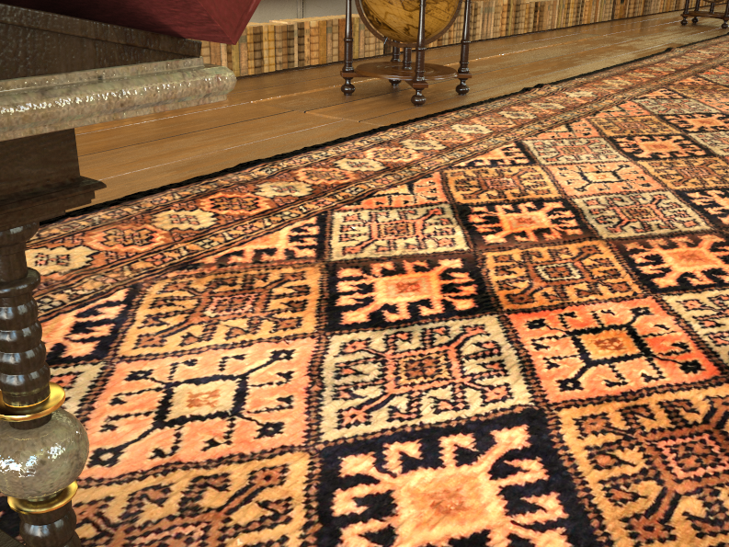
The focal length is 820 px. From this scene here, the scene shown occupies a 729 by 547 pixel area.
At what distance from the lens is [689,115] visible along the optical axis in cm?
707

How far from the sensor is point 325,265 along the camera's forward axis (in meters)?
3.59

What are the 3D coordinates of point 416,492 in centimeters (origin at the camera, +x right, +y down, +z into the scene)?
(14, 57, 213)

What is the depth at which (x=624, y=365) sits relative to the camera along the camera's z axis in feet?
9.14

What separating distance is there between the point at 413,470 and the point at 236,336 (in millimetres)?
990

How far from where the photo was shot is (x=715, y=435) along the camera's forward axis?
2.39 m

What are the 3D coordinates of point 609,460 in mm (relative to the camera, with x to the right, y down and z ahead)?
(693, 527, 2264)

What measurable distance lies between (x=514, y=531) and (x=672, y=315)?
1.53 meters

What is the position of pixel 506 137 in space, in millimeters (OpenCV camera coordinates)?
(1063, -1014, 6043)

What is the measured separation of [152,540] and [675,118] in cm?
623

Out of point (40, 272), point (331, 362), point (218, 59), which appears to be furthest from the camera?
point (218, 59)

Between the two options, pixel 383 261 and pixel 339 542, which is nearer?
pixel 339 542

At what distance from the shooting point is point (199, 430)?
238 cm

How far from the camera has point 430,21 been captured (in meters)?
7.17

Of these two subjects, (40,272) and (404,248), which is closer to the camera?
(40,272)

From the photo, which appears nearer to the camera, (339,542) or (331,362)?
(339,542)

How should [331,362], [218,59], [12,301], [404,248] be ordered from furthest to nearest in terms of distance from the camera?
[218,59]
[404,248]
[331,362]
[12,301]

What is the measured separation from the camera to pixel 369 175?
4984mm

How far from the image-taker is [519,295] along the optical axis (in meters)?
3.33

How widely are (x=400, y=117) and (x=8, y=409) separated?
5775mm

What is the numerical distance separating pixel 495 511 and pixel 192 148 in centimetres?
410

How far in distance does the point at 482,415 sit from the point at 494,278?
3.68ft

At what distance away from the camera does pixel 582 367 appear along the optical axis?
2769 millimetres
